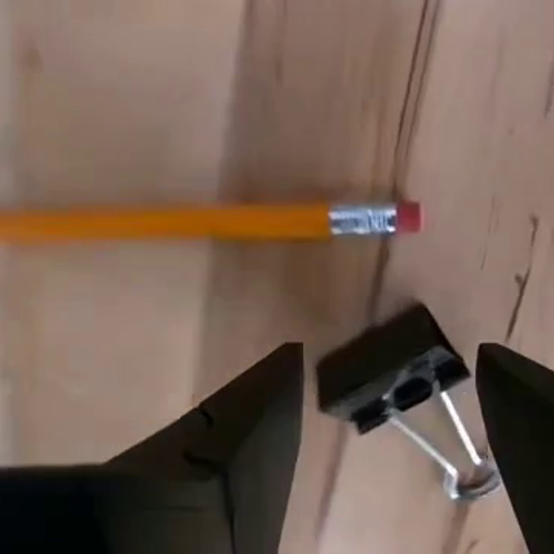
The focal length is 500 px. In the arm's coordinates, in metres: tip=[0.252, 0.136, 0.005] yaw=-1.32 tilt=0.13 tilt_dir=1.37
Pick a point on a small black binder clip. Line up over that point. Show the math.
Small black binder clip: pixel (390, 379)
Spot straight below the gripper: (398, 349)
Error right in the picture ≈ -0.002 m
Error up in the picture ≈ -0.008 m
Picture right, in the arm's axes = (cos(yaw), sin(yaw)) = (cos(-1.32), sin(-1.32)) = (0.248, -0.969)
Picture up, in the arm's axes = (-sin(yaw), cos(yaw)) = (0.969, 0.248)
Move = error right · picture right + error up · picture up = -0.002 · (0.248, -0.969) + (-0.008) · (0.969, 0.248) = (-0.008, 0.000) m
Goal = tip + move = (0.252, 0.136) + (-0.008, 0.000) = (0.244, 0.136) m
Distance to move = √((-0.008)² + 0.000²) = 0.008 m
Already lined up (within 0.02 m)? 0.008 < 0.02, so yes
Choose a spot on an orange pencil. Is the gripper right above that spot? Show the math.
Orange pencil: pixel (126, 223)
Spot straight below the gripper: (398, 349)
Error right in the picture ≈ -0.064 m
Error up in the picture ≈ 0.028 m
Picture right, in the arm's axes = (cos(yaw), sin(yaw)) = (cos(-1.32), sin(-1.32)) = (0.248, -0.969)
Picture up, in the arm's axes = (-sin(yaw), cos(yaw)) = (0.969, 0.248)
Move = error right · picture right + error up · picture up = -0.064 · (0.248, -0.969) + 0.028 · (0.969, 0.248) = (0.011, 0.069) m
Goal = tip + move = (0.252, 0.136) + (0.011, 0.069) = (0.263, 0.205) m
Distance to move = √(0.011² + 0.069²) = 0.070 m
Lined up (within 0.02 m)? 0.070 ≥ 0.02, so no
